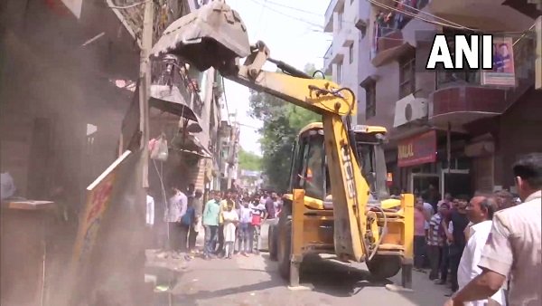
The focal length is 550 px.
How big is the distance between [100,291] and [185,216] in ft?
22.3

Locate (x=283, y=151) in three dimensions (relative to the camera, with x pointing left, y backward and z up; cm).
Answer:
(-80, -3619, 9)

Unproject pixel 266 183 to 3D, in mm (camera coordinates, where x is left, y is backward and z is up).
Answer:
(346, -46875, -2577)

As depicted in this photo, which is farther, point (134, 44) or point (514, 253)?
point (134, 44)

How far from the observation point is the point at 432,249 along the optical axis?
10.7 metres

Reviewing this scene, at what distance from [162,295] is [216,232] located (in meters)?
5.42

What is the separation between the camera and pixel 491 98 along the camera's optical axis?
45.6 ft

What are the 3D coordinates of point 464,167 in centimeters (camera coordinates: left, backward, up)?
(-598, -1698, -43)

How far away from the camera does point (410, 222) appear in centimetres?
900

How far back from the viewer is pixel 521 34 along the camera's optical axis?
13086mm

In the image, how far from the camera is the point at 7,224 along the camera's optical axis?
3824 mm

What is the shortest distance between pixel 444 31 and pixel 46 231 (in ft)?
46.3

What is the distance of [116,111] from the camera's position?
866 cm

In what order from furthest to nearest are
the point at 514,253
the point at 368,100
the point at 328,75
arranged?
the point at 328,75 → the point at 368,100 → the point at 514,253

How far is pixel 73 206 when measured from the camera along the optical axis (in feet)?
19.6

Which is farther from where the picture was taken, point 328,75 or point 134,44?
point 328,75

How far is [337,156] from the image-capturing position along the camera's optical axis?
8.16 m

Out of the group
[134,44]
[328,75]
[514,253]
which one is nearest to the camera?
[514,253]

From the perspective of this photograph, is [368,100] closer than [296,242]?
No

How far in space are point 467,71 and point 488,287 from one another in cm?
1320

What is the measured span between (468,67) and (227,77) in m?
9.39

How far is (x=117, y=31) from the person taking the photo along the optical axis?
7.56 meters

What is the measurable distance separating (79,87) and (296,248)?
162 inches
